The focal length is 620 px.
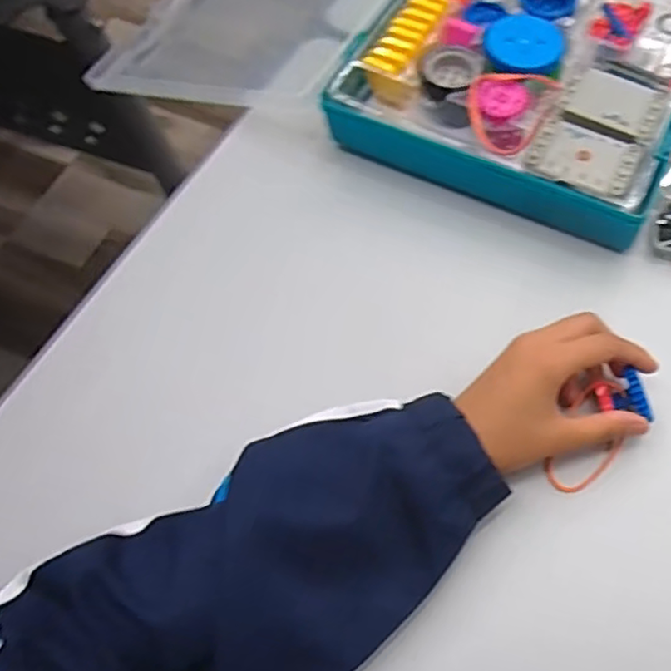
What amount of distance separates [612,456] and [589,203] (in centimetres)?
18.0

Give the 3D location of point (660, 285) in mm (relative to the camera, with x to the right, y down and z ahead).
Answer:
(241, -37, 420)

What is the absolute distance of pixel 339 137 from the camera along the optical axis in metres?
0.515

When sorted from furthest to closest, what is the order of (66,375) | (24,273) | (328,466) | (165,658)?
(24,273), (66,375), (328,466), (165,658)

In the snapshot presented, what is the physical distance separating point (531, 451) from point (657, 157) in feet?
0.798

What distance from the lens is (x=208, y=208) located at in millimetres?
521

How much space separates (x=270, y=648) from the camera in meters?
0.323

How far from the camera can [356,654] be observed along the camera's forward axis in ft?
1.067

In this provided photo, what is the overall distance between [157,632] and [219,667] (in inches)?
1.44

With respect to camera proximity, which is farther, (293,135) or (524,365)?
(293,135)

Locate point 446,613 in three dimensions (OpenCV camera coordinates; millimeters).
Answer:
(68, 169, 353)

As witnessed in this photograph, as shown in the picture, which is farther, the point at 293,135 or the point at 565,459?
the point at 293,135

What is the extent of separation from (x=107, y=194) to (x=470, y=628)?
52.05 inches

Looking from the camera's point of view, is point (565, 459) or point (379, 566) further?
point (565, 459)

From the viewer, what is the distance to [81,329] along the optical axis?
1.621 ft

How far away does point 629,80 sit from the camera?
1.501ft

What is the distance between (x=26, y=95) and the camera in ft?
3.578

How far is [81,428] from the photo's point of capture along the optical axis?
502mm

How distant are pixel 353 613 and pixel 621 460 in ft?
0.640

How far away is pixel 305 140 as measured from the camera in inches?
21.01

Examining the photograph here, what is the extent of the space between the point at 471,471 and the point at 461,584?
78 millimetres

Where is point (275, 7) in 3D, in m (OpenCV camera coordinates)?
(-0.115, -0.784, 1.663)

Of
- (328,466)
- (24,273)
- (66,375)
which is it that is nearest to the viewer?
(328,466)
